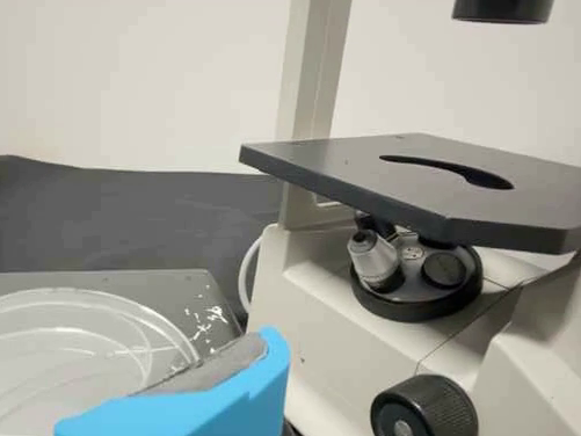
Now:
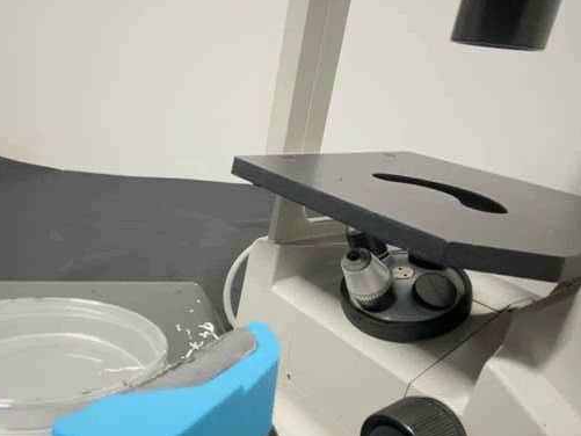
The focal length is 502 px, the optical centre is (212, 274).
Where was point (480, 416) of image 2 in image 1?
[489, 392]
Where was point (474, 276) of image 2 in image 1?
[484, 254]
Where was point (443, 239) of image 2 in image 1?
[443, 216]
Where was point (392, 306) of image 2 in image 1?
[401, 287]
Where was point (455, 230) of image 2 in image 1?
[458, 207]
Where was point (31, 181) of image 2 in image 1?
[51, 179]
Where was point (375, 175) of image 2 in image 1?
[382, 157]
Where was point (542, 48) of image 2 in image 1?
[544, 21]
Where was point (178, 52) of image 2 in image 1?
[190, 45]
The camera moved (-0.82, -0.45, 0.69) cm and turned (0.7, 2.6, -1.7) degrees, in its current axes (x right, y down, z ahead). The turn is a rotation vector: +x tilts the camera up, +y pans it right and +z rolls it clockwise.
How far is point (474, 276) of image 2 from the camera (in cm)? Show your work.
In image 1: (484, 254)
Lens distortion: small
Corrected for the turn = (484, 254) rotated by (-0.7, -2.6, 1.7) degrees = (456, 268)
Disparity in x = 456 - 474 = -18 px
Pixels from centre = 456 - 212 = 244 px
Depth = (focal length * move right - pixels from centre * move ahead) / disparity = (502 * (-0.82) - 244 * 0.69) / (-18) = (-411.64 - 168.36) / (-18) = -580 / (-18) = 32.2 cm
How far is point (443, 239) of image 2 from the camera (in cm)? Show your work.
In image 1: (443, 216)
Lens distortion: small
Corrected for the turn = (443, 216) rotated by (-0.7, -2.6, 1.7) degrees = (417, 230)
Disparity in x = 417 - 443 = -26 px
Pixels from centre = 417 - 212 = 205 px
Depth = (focal length * move right - pixels from centre * move ahead) / disparity = (502 * (-0.82) - 205 * 0.69) / (-26) = (-411.64 - 141.45) / (-26) = -553.09 / (-26) = 21.3 cm
